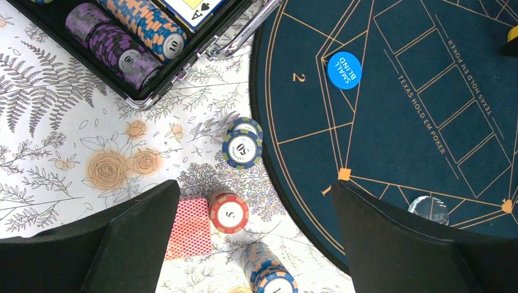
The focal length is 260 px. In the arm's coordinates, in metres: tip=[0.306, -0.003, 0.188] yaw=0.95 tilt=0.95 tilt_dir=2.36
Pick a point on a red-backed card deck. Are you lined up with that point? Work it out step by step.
Red-backed card deck: pixel (189, 244)
Spot straight below the gripper: (227, 173)
Error right in the picture ≈ -0.043 m
Error up in the picture ≈ -0.077 m
Picture right, in the arm's axes = (cos(yaw), sin(yaw)) = (cos(0.95), sin(0.95)) = (0.582, 0.813)
Picture up, in the arm's axes = (-sin(yaw), cos(yaw)) = (-0.813, 0.582)
Move = error right × picture right + error up × picture up = -0.043 × (0.582, 0.813) + (-0.077) × (-0.813, 0.582) = (0.038, -0.080) m
New position = tip + move = (0.306, -0.003) + (0.038, -0.080) = (0.344, -0.083) m
Length of the move = √(0.038² + (-0.080)²) = 0.089 m
Lined up (within 0.02 m)? 0.089 ≥ 0.02, so no
